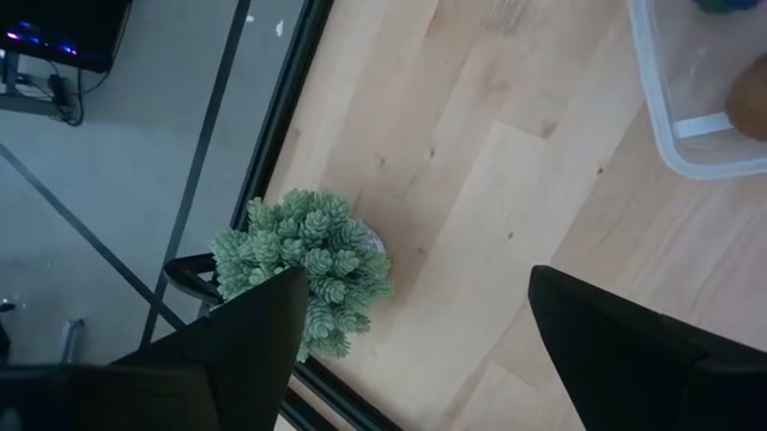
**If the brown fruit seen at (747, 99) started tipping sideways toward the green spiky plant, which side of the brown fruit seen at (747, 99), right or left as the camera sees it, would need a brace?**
left

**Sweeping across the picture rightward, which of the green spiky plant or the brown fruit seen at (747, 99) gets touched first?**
the green spiky plant

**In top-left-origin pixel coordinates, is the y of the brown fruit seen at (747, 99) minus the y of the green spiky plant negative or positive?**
negative

